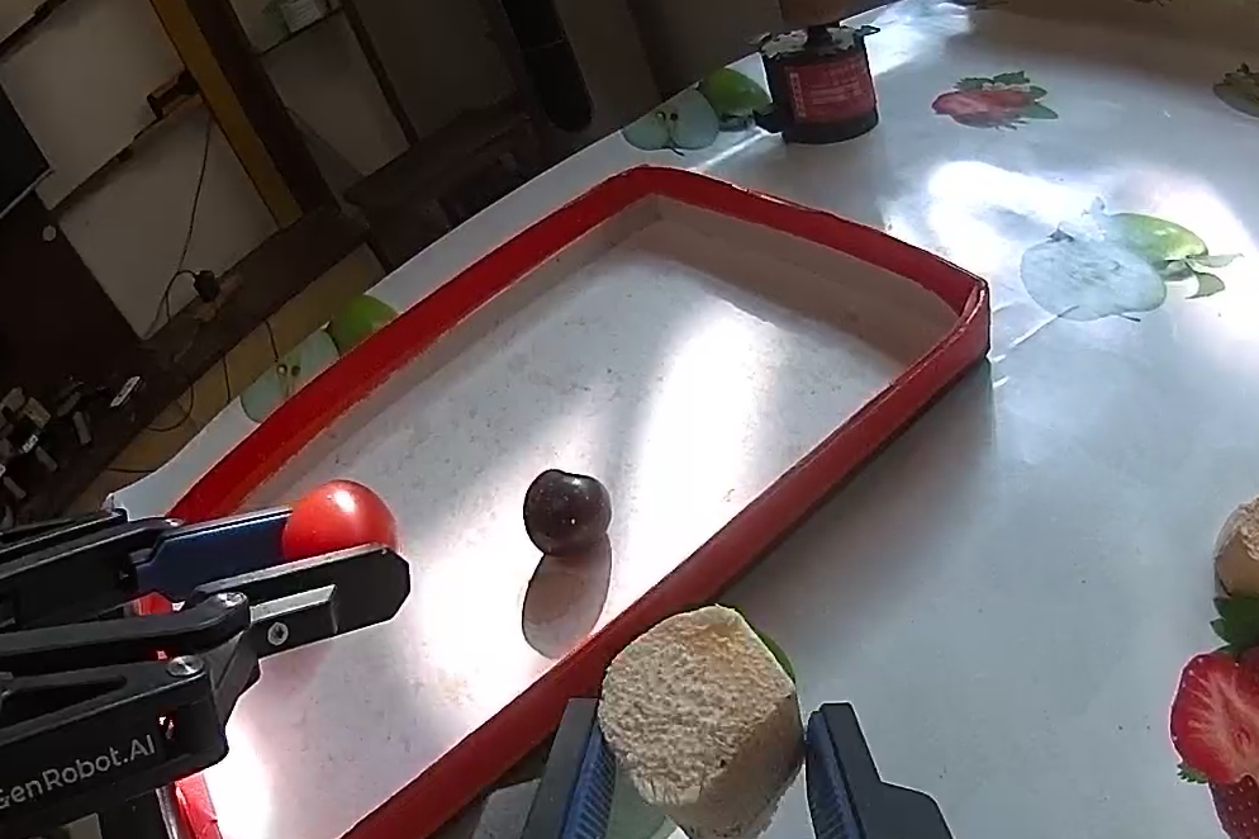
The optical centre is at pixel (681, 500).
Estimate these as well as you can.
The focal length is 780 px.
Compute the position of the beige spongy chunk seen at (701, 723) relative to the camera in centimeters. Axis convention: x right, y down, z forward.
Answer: (0.0, 2.8, 10.9)
